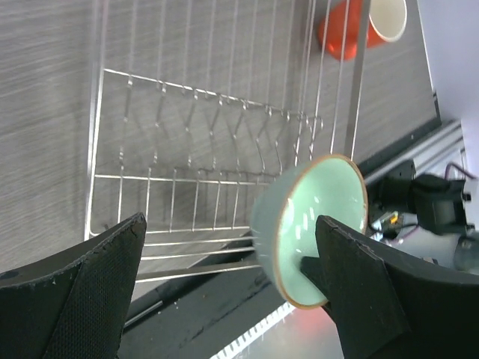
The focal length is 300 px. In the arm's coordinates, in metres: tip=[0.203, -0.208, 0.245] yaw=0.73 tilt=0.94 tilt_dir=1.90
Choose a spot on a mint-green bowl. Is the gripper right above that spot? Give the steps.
Mint-green bowl: pixel (326, 186)
Spot straight below the gripper: (144, 190)
Gap right in the image ~ 0.119 m
Gap up in the image ~ 0.010 m
Image right, in the arm's axes = (cos(yaw), sin(yaw)) = (cos(0.73), sin(0.73)) = (0.745, 0.667)
Image up, in the arm's axes = (-sin(yaw), cos(yaw)) = (-0.667, 0.745)
Move = gap right * image right + gap up * image up = 0.119 * (0.745, 0.667) + 0.010 * (-0.667, 0.745) = (0.082, 0.087) m
Goal = tip + move = (0.203, -0.208) + (0.082, 0.087) = (0.285, -0.121) m
Distance to move = sqrt(0.082**2 + 0.087**2) = 0.120 m
Lined up (within 0.02 m)? 0.120 >= 0.02, so no
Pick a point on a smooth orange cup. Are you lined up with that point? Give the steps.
Smooth orange cup: pixel (388, 14)
Spot straight below the gripper: (144, 190)
Gap right in the image ~ 0.314 m
Gap up in the image ~ 0.243 m
Image right, in the arm's axes = (cos(yaw), sin(yaw)) = (cos(0.73), sin(0.73)) = (0.745, 0.667)
Image up, in the arm's axes = (-sin(yaw), cos(yaw)) = (-0.667, 0.745)
Move = gap right * image right + gap up * image up = 0.314 * (0.745, 0.667) + 0.243 * (-0.667, 0.745) = (0.072, 0.390) m
Goal = tip + move = (0.203, -0.208) + (0.072, 0.390) = (0.275, 0.182) m
Distance to move = sqrt(0.072**2 + 0.390**2) = 0.397 m
Lined up (within 0.02 m)? 0.397 >= 0.02, so no
